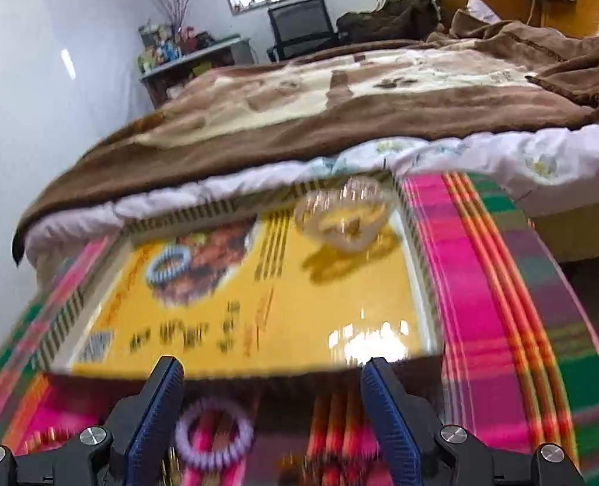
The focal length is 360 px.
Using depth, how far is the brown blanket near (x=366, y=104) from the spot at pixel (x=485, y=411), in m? around 0.783 meters
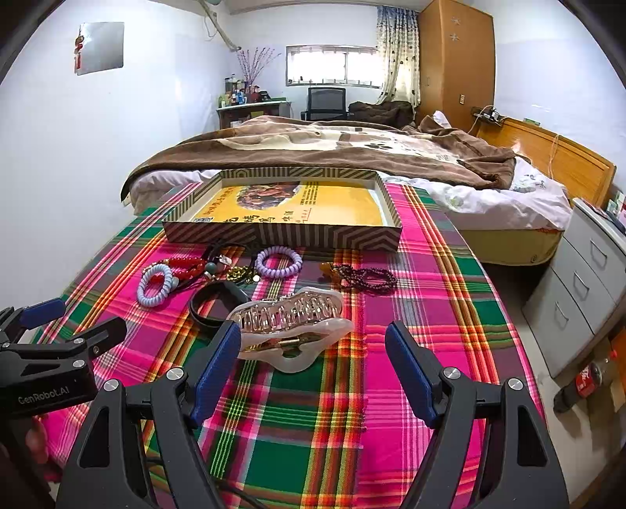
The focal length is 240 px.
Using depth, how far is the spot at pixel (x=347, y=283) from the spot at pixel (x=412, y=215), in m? around 0.207 meters
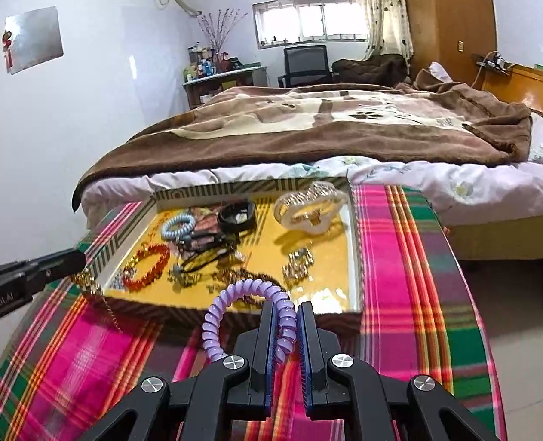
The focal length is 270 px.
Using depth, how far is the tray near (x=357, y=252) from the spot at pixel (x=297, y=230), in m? around 0.086 meters
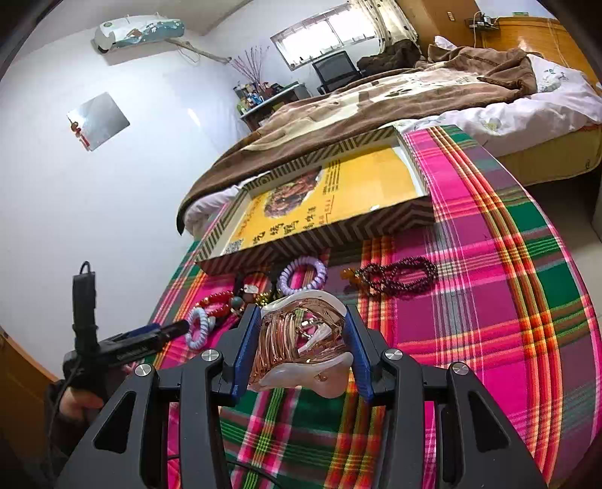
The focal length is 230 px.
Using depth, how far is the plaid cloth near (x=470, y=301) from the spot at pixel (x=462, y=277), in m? around 0.023 meters
